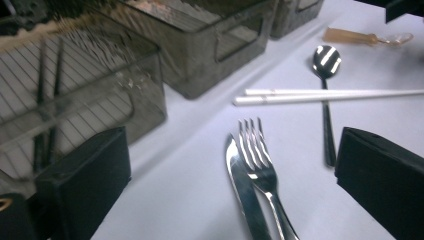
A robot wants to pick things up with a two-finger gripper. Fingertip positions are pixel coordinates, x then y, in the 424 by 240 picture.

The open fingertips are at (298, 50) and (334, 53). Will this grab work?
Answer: No

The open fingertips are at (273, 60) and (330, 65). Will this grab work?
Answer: No

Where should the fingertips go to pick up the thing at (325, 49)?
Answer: [[303, 64], [343, 66]]

